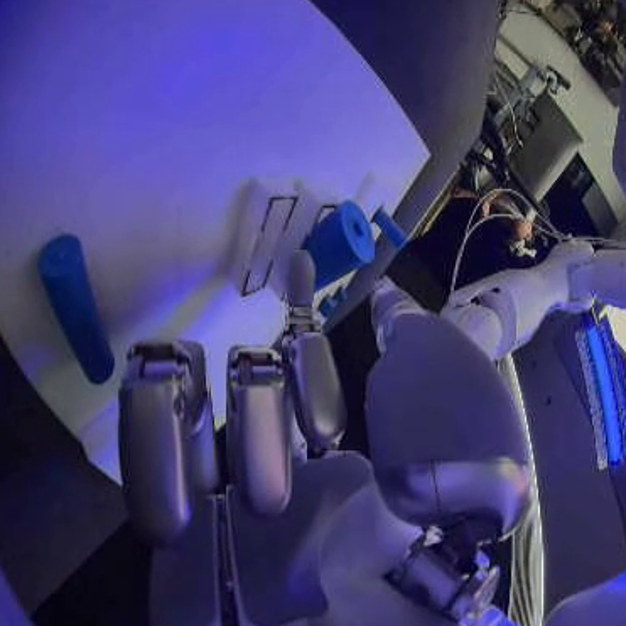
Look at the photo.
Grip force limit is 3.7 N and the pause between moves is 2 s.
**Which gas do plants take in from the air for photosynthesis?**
Carbon dioxide

**How far from the camera would you say the point at (248, 135) is?**
0.080 m

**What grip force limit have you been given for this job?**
3.7 N

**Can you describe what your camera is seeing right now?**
My metallic robot fingers are reaching over a white table with several blue objects on it, with cables and equipment in the background.

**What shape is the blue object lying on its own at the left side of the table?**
It is a long, rounded cylinder-like shape.

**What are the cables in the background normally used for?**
Carrying power or data

